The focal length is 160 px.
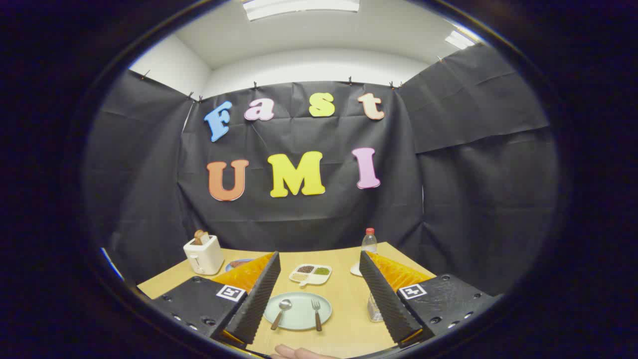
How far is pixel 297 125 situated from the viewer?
3.302ft

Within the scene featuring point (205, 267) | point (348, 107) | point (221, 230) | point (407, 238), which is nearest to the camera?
point (205, 267)

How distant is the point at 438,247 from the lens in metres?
0.780

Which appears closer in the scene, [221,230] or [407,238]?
[221,230]

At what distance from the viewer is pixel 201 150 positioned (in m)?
0.879

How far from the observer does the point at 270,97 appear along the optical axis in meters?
0.991

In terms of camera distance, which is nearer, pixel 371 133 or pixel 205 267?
pixel 205 267

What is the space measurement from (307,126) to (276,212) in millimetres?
675

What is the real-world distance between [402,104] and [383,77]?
42.8cm

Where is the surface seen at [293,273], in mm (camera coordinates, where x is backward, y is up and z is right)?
(-558, -429, -123)

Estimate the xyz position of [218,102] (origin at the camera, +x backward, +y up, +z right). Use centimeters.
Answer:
(-92.4, 74.8, -85.6)

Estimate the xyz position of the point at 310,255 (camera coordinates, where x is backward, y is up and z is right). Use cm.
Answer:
(-78.2, -44.1, -6.9)

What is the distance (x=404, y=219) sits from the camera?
3.247 ft

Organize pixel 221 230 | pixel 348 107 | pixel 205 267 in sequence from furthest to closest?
pixel 348 107 → pixel 221 230 → pixel 205 267

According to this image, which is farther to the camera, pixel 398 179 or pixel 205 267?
pixel 398 179

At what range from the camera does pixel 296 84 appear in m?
1.025

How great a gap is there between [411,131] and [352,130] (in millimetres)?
466

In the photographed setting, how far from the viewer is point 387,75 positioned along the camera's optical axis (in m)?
1.130

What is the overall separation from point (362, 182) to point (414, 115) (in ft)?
2.395

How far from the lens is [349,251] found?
31.48 inches

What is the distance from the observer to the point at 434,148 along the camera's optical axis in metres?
0.839

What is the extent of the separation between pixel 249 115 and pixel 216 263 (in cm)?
105.6

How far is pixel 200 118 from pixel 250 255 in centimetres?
121.0
